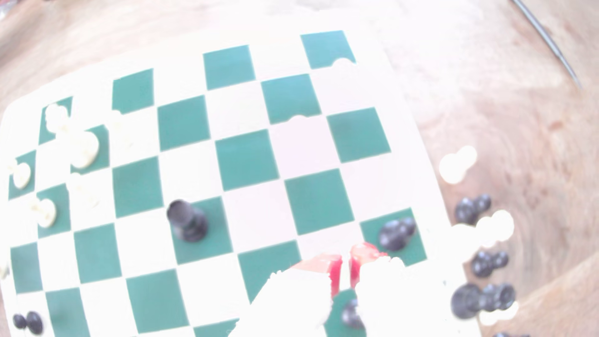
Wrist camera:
> How far does the point at (x=466, y=118) lie from the point of view of this shot (meters)?
Maybe 0.270 metres.
> How far away does the pawn @ (x=396, y=233) sit from the point where this was shot (meters)? Write "None" for anything that's not in the picture.
Close to 0.208 metres.
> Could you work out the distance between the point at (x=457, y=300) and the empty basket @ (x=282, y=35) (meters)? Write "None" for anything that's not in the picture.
None
